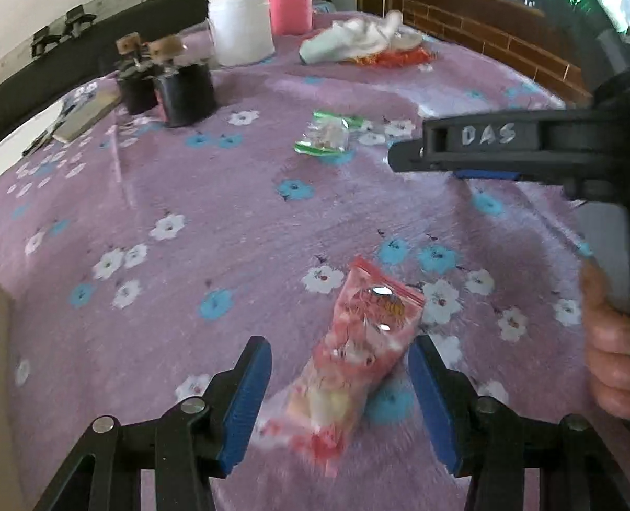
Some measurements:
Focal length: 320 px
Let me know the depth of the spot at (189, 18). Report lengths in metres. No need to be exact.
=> 1.03 metres
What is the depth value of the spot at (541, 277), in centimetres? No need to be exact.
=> 16 centimetres
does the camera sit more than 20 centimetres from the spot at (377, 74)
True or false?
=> True
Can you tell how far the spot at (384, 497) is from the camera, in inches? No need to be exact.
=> 4 inches
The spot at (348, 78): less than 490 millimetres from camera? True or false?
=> True
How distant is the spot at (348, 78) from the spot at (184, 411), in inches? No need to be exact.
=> 13 inches
